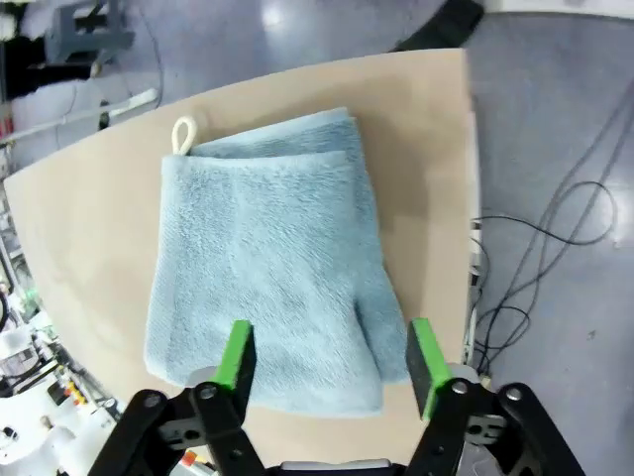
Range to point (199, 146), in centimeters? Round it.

Around 25 cm

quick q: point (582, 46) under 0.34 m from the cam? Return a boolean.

False

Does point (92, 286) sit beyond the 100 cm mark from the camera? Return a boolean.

False

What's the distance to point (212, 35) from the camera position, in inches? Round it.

Around 49 in

